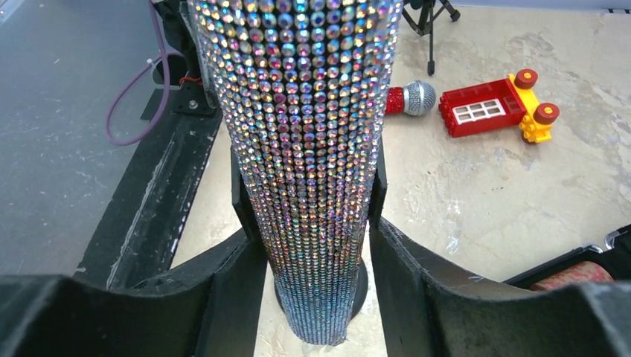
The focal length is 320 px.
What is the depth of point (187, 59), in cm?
50.2
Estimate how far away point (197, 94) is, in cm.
52.0
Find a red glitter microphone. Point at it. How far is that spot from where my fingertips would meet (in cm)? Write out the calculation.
Where the fingertips would meet: at (317, 240), depth ≈ 14.8 cm
Red glitter microphone: at (411, 98), depth ≈ 45.9 cm
Forward = object depth - fingertip depth = 45.9 - 14.8 = 31.1 cm
Right of the fingertips ≈ 12.9 cm
Down from the fingertips ≈ -14.6 cm
Total distance = sqrt(forward^2 + right^2 + down^2) = sqrt(31.1^2 + 12.9^2 + (-14.6)^2) = 36.7 cm
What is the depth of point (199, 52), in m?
0.470
